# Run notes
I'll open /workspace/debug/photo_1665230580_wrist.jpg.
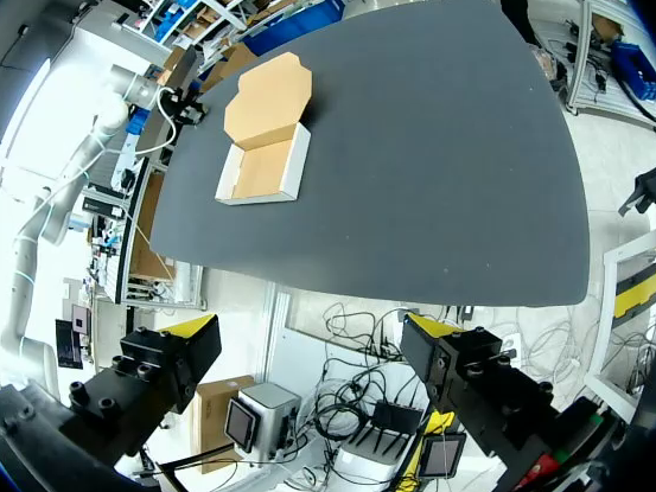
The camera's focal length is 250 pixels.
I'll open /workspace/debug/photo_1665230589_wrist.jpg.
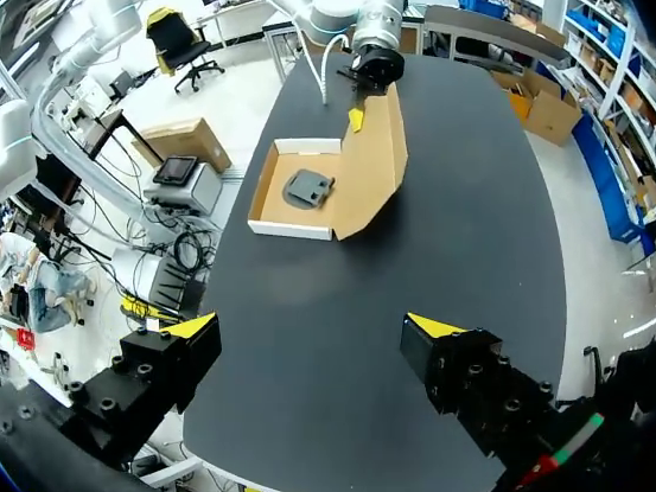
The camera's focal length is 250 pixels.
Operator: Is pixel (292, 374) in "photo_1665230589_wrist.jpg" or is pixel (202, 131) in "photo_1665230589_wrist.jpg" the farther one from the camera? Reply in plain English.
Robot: Seen from the camera, of pixel (292, 374) in "photo_1665230589_wrist.jpg" and pixel (202, 131) in "photo_1665230589_wrist.jpg" the further one is pixel (202, 131) in "photo_1665230589_wrist.jpg".
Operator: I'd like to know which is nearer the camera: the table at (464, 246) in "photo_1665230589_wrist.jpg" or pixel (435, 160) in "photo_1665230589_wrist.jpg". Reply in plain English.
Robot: Looking at the table at (464, 246) in "photo_1665230589_wrist.jpg" and pixel (435, 160) in "photo_1665230589_wrist.jpg", the camera sits closer to the table at (464, 246) in "photo_1665230589_wrist.jpg".
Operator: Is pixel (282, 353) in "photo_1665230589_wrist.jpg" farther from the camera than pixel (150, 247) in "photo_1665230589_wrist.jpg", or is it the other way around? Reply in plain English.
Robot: Comparing how far pixel (282, 353) in "photo_1665230589_wrist.jpg" and pixel (150, 247) in "photo_1665230589_wrist.jpg" are from the camera, the farther is pixel (150, 247) in "photo_1665230589_wrist.jpg".
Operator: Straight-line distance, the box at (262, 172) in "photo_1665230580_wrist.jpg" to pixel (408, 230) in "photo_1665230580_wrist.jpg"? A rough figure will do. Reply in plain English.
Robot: The segment joining the box at (262, 172) in "photo_1665230580_wrist.jpg" and pixel (408, 230) in "photo_1665230580_wrist.jpg" has a length of 33 cm.
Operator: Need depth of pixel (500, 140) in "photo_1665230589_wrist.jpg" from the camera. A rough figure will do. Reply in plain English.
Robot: Looking through the camera, pixel (500, 140) in "photo_1665230589_wrist.jpg" is about 47 cm away.
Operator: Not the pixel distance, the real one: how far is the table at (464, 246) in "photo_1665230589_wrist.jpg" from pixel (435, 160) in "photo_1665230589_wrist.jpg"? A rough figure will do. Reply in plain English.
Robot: The distance from the table at (464, 246) in "photo_1665230589_wrist.jpg" to pixel (435, 160) in "photo_1665230589_wrist.jpg" is 19 cm.
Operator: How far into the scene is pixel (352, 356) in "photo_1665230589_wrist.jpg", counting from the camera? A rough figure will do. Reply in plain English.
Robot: From the lens, pixel (352, 356) in "photo_1665230589_wrist.jpg" is about 35 cm away.
